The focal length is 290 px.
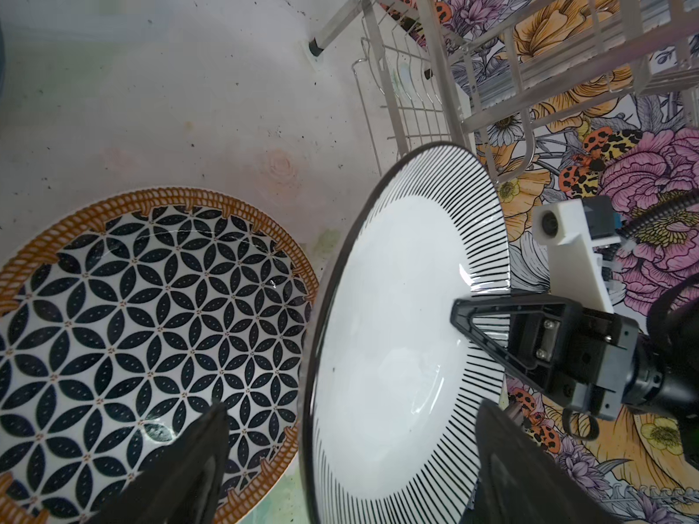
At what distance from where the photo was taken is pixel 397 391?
18.4cm

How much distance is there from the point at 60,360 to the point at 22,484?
0.171 ft

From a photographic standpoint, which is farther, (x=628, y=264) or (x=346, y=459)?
(x=628, y=264)

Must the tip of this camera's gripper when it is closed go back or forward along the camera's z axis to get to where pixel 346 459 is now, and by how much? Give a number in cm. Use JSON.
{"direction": "forward", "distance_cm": 5.0}

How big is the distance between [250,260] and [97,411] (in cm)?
12.5

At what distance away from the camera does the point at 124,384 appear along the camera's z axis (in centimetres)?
18.4

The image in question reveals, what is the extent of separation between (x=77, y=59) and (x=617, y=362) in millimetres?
405

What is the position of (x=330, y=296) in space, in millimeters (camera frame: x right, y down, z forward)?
(-6, 10, 94)

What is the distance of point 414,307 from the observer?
0.616 ft

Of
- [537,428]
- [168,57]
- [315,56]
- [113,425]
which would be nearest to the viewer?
[113,425]

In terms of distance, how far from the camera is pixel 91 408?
0.17m

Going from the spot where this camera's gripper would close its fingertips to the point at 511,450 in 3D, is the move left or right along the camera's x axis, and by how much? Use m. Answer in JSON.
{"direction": "right", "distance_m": 0.042}

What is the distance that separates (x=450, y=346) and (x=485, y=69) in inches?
28.30

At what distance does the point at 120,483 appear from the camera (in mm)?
174

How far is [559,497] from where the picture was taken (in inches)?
2.44

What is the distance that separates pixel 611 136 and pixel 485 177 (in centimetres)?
65.1

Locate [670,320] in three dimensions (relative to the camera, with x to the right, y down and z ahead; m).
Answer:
(0.241, 0.041, 0.218)

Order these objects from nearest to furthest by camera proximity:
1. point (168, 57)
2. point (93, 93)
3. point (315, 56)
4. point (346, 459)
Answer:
1. point (346, 459)
2. point (93, 93)
3. point (168, 57)
4. point (315, 56)

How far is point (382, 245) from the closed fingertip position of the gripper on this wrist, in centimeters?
8.2

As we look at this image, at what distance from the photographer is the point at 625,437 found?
594mm

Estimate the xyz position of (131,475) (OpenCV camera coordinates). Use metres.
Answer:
(-0.128, 0.117, 0.179)

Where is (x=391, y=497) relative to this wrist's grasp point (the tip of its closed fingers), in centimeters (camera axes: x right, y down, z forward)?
(2.4, 7.9, 7.8)

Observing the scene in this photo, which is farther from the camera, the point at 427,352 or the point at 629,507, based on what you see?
the point at 629,507

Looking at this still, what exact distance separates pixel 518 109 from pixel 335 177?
0.20 meters

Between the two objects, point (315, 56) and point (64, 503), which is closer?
point (64, 503)

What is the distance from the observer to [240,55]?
0.29 metres

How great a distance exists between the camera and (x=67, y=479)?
0.16 meters
